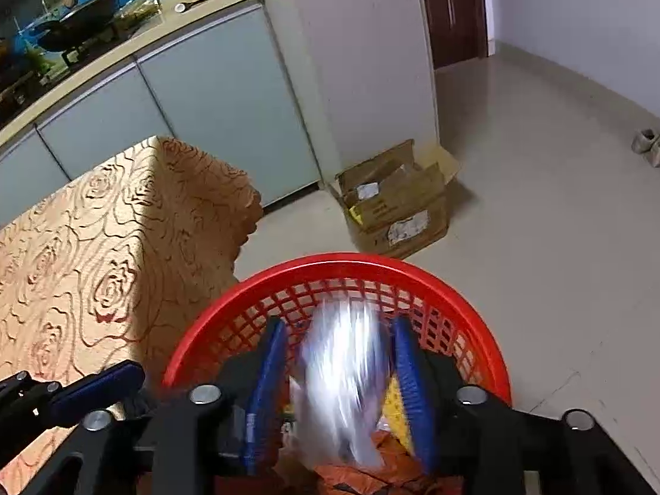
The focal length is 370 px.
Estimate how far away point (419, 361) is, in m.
0.091
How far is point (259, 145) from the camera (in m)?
1.118
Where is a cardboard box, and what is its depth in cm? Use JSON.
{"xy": [396, 215], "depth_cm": 93.7}
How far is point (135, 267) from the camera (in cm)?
27.8
